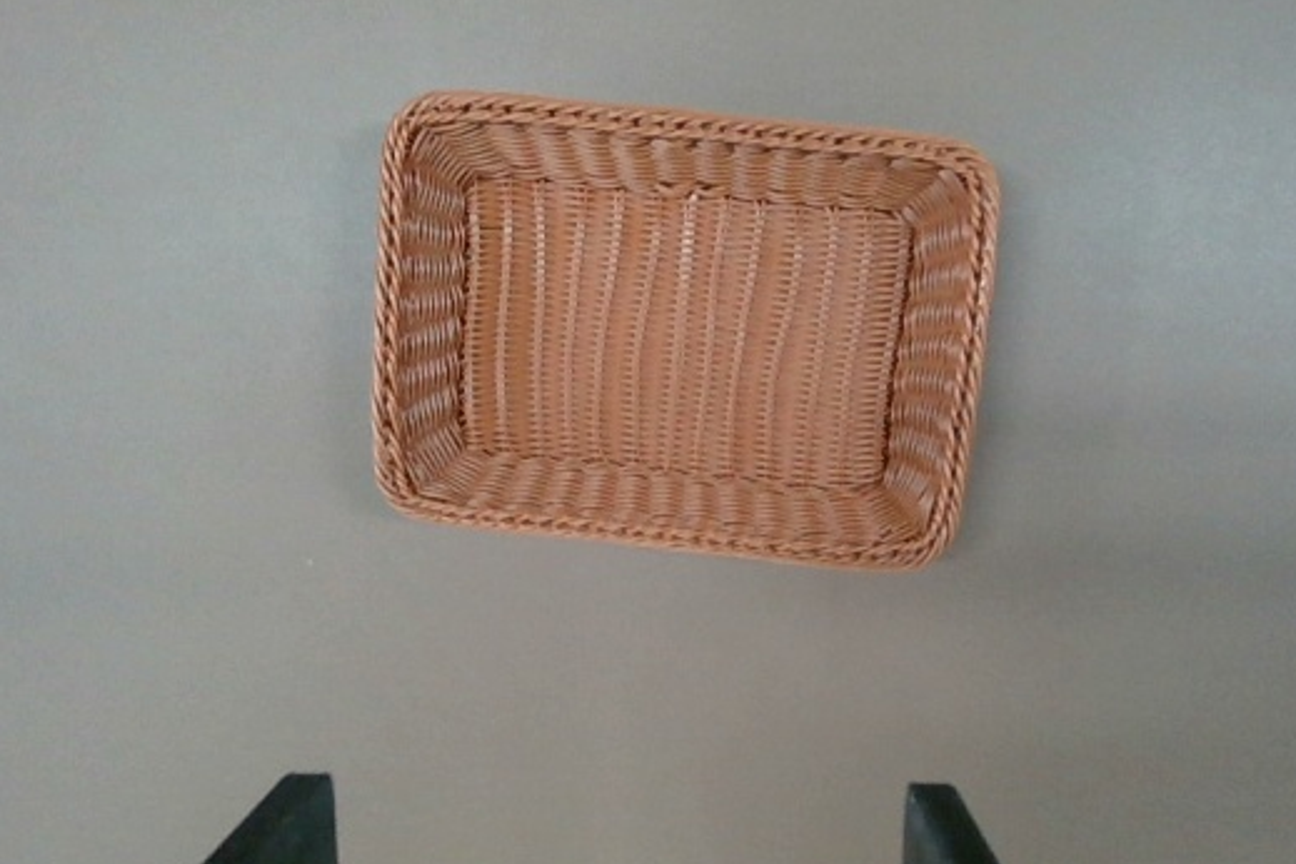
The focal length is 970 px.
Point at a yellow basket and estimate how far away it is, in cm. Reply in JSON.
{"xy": [670, 328], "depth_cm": 60.4}
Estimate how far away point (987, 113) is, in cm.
57.7
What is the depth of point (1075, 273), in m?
0.59
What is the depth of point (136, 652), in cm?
65.6
